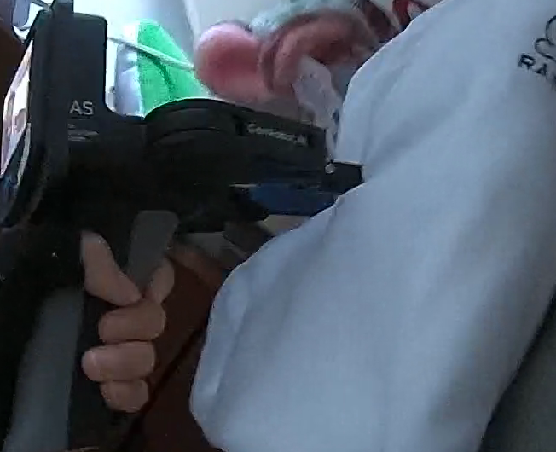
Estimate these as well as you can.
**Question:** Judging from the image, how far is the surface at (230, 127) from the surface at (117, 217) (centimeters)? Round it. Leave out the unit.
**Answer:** 5

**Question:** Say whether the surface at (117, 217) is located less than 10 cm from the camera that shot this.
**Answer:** No.

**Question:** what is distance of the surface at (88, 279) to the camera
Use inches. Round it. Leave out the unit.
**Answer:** 9

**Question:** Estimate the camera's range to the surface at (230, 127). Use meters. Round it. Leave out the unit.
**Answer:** 0.25

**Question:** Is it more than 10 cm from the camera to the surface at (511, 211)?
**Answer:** Yes.

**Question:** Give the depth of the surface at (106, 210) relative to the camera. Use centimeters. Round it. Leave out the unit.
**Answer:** 23

